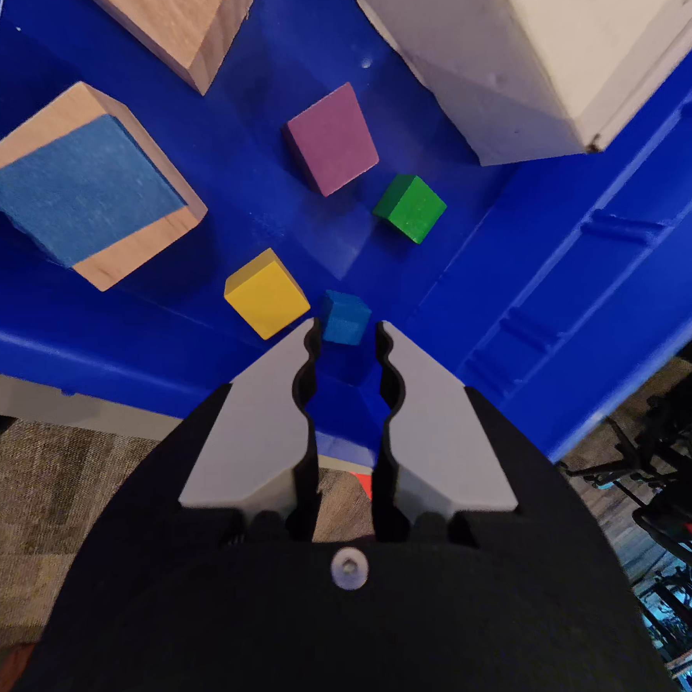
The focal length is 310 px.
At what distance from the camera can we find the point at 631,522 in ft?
8.854

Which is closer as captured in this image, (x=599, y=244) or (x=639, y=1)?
(x=639, y=1)

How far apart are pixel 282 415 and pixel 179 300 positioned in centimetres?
9.3

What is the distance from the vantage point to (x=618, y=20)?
0.296 ft

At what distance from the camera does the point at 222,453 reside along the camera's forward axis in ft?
0.238

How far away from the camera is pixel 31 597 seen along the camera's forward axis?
1.165 m

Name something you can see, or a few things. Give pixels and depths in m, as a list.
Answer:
- purple cube [333, 139]: 0.109 m
- shut white mailer box [540, 62]: 0.091 m
- green cube [411, 207]: 0.133 m
- blue bin [540, 304]: 0.129 m
- yellow cube [266, 292]: 0.129 m
- small blue cube [345, 318]: 0.145 m

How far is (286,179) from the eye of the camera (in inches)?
5.24

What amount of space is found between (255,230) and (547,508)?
0.457ft

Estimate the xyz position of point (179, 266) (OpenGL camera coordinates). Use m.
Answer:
(-0.072, 0.034, -0.137)

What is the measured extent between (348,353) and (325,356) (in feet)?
0.045

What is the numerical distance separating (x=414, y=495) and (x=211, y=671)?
0.144 ft

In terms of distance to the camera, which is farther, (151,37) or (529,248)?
(529,248)

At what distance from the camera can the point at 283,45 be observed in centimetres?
11.3

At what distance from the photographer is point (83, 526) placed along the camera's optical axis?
3.513 ft

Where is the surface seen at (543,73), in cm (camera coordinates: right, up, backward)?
(5.7, 7.9, -9.3)

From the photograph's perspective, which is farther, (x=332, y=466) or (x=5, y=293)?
(x=332, y=466)

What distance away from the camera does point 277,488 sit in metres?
0.066
